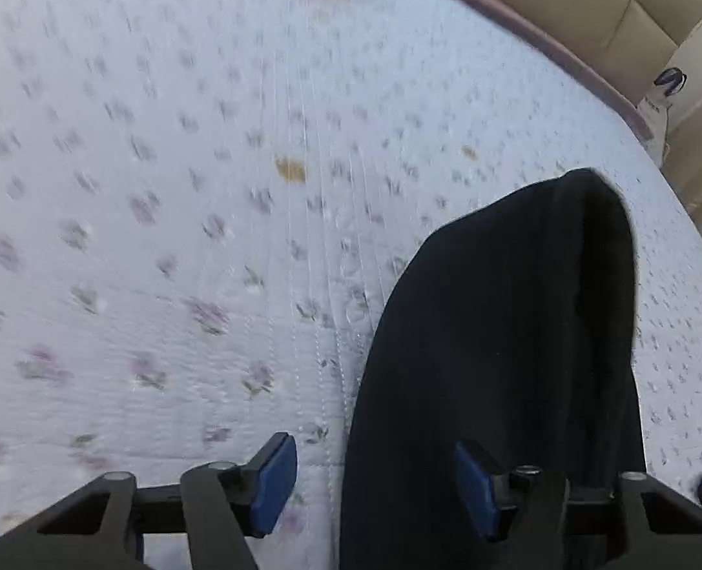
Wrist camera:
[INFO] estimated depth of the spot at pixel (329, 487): 16.1 centimeters
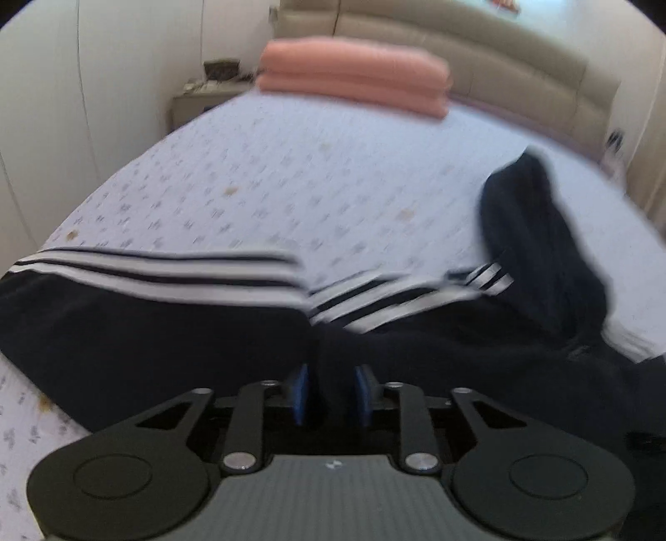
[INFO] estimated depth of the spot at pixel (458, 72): 112.4 centimeters
